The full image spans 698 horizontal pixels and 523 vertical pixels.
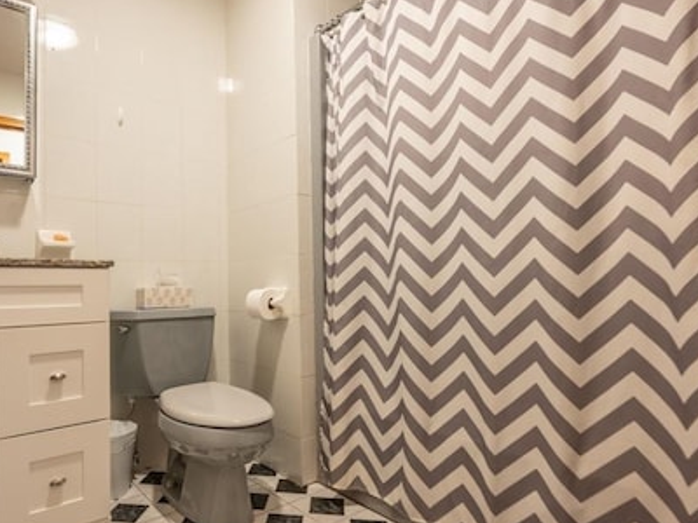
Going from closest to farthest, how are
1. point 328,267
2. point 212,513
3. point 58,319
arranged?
point 58,319
point 212,513
point 328,267

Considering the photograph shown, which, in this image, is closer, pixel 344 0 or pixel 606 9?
pixel 606 9

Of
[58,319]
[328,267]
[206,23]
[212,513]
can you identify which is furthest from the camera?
[206,23]

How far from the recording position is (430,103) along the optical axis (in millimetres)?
1438

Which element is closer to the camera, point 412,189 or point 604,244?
point 604,244

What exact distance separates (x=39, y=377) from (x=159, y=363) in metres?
0.53

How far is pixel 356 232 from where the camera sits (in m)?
1.61

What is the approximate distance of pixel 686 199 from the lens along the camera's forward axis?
3.34 feet

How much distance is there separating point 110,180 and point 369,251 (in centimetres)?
107

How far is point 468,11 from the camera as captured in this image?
136 centimetres

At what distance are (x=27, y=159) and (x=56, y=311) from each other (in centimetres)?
70

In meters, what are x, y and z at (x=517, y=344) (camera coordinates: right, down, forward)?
(0.41, 0.21, 1.24)

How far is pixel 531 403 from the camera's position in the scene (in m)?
1.21

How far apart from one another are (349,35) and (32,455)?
167 cm

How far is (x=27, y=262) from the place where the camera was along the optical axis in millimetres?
1016

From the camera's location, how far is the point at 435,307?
1.40 metres

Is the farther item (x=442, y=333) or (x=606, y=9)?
(x=442, y=333)

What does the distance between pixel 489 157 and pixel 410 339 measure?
57 cm

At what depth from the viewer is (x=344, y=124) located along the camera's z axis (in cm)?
168

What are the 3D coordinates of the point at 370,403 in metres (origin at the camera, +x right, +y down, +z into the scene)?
(0.06, 0.48, 1.55)

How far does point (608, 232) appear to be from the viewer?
3.66 feet

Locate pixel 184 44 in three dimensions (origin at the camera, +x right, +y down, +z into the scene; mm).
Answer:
(-761, -988, 1959)

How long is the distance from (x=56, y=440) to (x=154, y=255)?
2.93 feet
